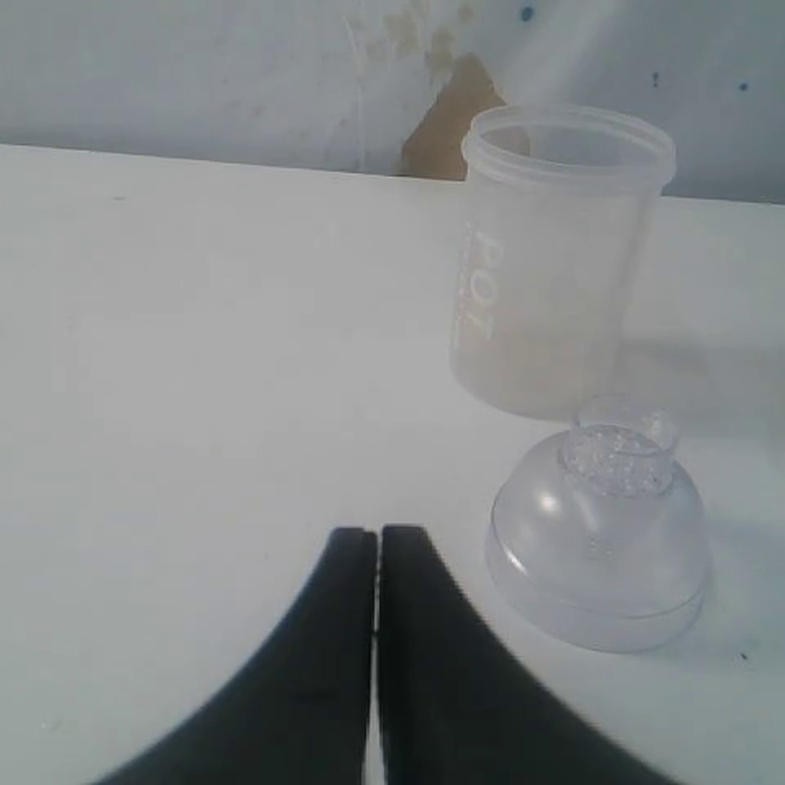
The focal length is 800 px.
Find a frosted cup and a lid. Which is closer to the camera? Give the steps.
Frosted cup: at (561, 262), depth ≈ 37.4 cm
Lid: at (599, 542), depth ≈ 29.9 cm
Compare the depths: 29.9 < 37.4
Closer: lid
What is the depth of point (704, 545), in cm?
32.8
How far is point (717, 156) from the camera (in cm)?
71.3
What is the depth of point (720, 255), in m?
0.605
